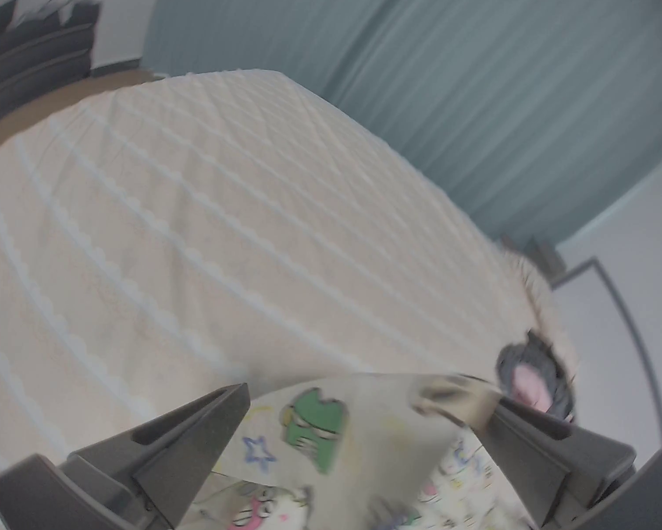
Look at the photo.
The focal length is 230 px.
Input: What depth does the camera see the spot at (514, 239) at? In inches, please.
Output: 53.5 inches
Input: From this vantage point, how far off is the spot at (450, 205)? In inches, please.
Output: 35.9 inches
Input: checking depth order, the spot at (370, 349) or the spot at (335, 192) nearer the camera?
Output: The spot at (370, 349)
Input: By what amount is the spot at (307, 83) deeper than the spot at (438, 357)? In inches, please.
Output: 27.5 inches
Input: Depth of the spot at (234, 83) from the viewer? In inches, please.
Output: 22.5 inches
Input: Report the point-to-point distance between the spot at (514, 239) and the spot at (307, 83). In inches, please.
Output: 67.1 inches
